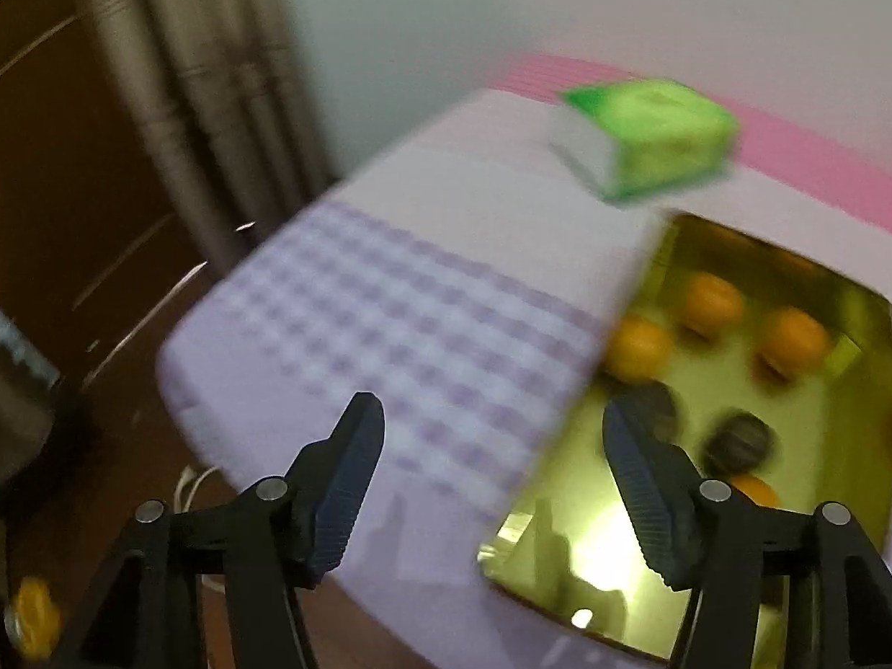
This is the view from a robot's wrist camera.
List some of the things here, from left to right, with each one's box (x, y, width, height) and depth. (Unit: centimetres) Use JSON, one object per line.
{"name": "green box", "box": [551, 79, 188, 121], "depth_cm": 30.0}
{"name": "orange fruit", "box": [603, 316, 70, 68], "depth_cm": 21.3}
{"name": "yellow object", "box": [675, 272, 69, 68], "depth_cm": 23.7}
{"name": "yellow object", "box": [730, 474, 50, 34], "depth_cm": 15.9}
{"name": "yellow object", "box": [759, 308, 70, 71], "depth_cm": 21.0}

